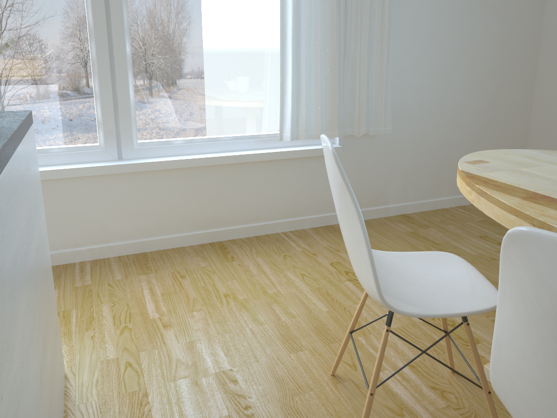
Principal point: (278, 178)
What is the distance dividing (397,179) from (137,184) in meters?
1.78

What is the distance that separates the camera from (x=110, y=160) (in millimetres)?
2693

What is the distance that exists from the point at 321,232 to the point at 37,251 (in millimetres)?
2073

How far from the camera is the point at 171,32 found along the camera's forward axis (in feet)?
8.83

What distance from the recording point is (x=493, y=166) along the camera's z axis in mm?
1734

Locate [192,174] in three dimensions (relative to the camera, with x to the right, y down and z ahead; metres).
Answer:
(-0.50, -0.02, 2.83)

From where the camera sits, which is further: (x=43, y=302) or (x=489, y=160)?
(x=489, y=160)

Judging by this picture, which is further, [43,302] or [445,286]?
[445,286]

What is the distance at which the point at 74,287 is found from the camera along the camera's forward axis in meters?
2.39

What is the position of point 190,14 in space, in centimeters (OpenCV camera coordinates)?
(-50, -92, 271)

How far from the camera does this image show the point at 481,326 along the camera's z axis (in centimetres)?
205

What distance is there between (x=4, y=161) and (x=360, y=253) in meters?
0.83

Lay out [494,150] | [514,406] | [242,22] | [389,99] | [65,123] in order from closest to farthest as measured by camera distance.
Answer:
[514,406], [494,150], [65,123], [242,22], [389,99]

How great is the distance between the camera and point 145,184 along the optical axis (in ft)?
8.99

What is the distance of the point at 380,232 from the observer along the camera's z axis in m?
3.13

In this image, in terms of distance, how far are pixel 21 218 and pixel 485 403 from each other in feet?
4.96

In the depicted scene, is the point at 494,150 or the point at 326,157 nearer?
the point at 326,157

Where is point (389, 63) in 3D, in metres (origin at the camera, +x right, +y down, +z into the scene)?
(0.71, -0.74, 3.08)

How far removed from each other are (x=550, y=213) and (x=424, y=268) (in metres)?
0.44

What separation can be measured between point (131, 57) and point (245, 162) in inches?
34.5

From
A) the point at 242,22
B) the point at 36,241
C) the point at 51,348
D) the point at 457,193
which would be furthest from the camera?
the point at 457,193

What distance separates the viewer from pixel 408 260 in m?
1.58

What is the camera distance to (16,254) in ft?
3.12
